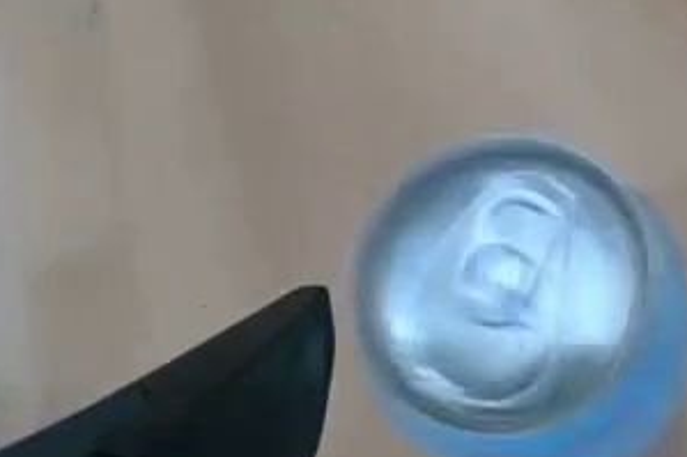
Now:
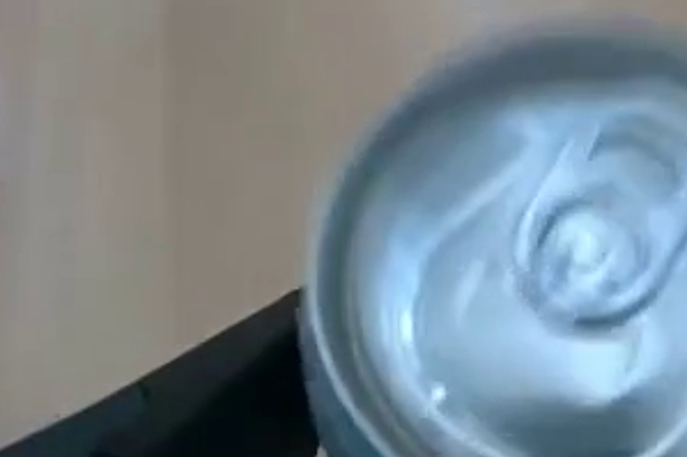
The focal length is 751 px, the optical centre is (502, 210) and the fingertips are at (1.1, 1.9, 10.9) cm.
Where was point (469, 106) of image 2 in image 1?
[430, 190]
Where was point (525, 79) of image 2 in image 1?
[458, 172]
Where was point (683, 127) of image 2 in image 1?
[544, 199]
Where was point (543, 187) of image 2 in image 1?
[465, 248]
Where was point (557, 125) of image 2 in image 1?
[474, 205]
